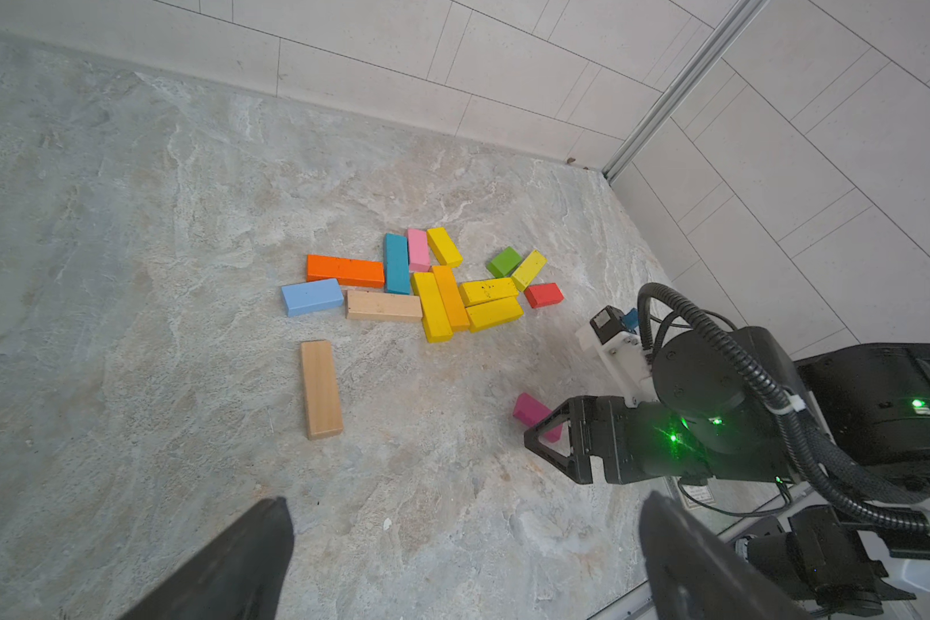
Q1. need to line the fingers up with the short plain wood block at (x=366, y=305), which way, left or right? Tell me briefly.
A1. For the short plain wood block at (x=366, y=305), it's left.

Q2. How distant is the wooden block at (x=317, y=357) from the gripper fingertips? Give it in m. Tell me briefly.
A2. 0.315 meters away.

Q3. How far forward along the approach axis does the short plain wood block at (x=366, y=305) sit relative to the gripper's fingertips? Give it in m. Tell me briefly.
A3. 0.318 meters from the fingertips.

